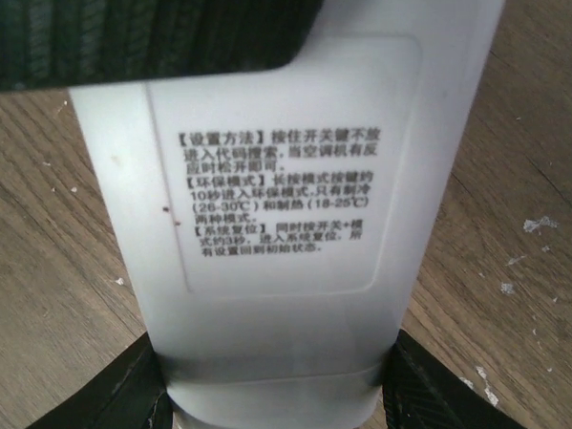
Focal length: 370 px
1. quick q: point column 127, row 289 farther from cam than the slim white plastic remote control at column 288, row 208? Reply YES or NO.
YES
2. Estimate how far from the lens point column 474, row 118 is.
246 mm
3. If you stretched a string from point column 347, row 220 straight to the slim white plastic remote control at column 288, row 208, how long would it be?
10 mm
4. what depth is point column 398, row 128 at
54 mm
5. camera to point column 427, row 332 longer than camera to point column 347, row 220? Reply YES or NO.
YES
